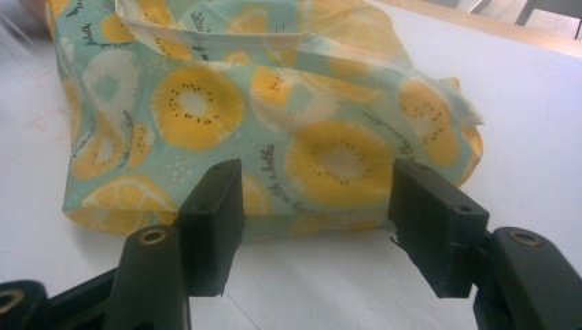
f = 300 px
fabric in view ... YES
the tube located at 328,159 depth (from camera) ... can't see any tube
